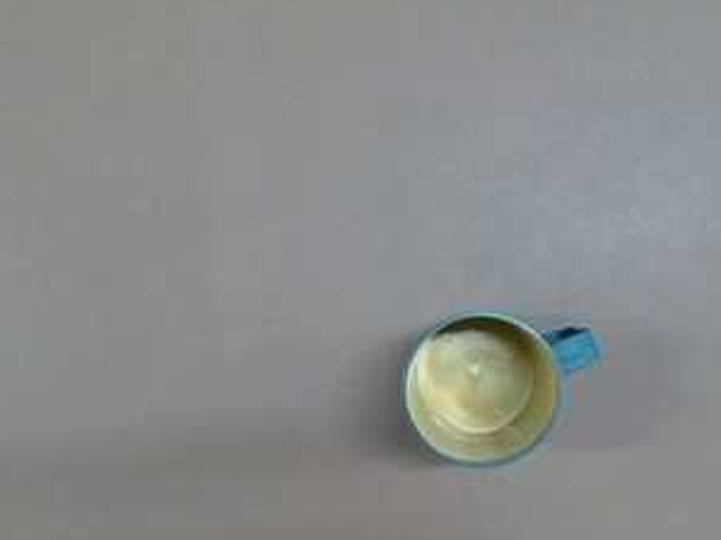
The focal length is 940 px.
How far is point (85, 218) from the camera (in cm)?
56.7
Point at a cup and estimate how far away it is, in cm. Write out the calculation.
Location: (488, 372)
Edges: (406, 376), (561, 403)
Size in the image = √((561 − 406)² + (403 − 376)²) = 157 px
True size ≈ 9.4 cm
Distance from the camera = focal length × true size ÷ size in the image = 940 × 9.4 ÷ 157 = 56.3 cm
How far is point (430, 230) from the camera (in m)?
0.57
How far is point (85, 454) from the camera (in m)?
0.58
